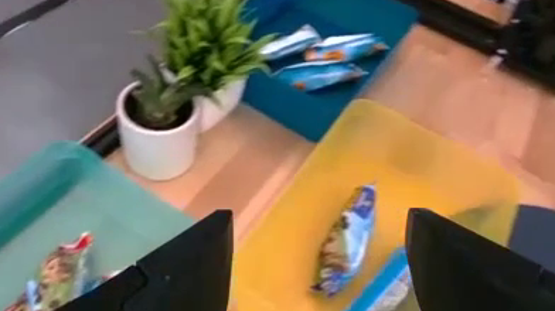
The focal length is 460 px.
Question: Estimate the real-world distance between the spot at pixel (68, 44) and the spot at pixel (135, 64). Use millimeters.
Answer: 289 mm

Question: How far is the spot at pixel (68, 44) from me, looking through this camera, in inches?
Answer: 71 in

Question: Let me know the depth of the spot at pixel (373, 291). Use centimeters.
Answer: 40 cm

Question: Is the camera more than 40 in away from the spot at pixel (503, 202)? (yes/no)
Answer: no

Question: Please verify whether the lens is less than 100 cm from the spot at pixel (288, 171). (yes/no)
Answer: yes

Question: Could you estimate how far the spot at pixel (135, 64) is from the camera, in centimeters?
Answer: 179 cm

